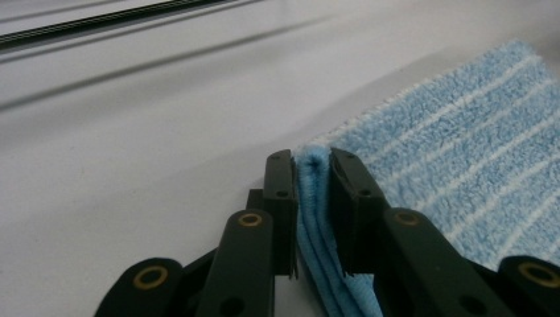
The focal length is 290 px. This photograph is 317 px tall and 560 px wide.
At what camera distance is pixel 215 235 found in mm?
104

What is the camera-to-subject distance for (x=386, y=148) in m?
0.10

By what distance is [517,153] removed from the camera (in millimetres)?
105

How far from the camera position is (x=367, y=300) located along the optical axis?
7.8 centimetres

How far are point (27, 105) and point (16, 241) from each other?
4.9 cm

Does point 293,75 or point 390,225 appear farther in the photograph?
point 293,75

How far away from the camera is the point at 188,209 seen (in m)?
0.10

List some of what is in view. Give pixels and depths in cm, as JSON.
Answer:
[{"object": "towel", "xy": [461, 164], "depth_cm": 10.0}]

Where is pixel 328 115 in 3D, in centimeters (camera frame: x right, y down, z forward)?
(2.2, -2.0, 13.4)

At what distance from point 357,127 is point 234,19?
0.288 ft

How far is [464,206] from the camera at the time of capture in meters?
0.10

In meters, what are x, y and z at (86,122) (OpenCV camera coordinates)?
(-0.073, -0.014, 0.108)

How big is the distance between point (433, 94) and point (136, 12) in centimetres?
13.2

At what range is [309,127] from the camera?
0.424 ft

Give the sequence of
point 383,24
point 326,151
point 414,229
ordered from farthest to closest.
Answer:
1. point 383,24
2. point 326,151
3. point 414,229

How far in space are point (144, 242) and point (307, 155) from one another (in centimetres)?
6.3

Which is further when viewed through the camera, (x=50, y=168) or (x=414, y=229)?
(x=50, y=168)

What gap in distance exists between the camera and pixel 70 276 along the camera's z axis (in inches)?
3.53
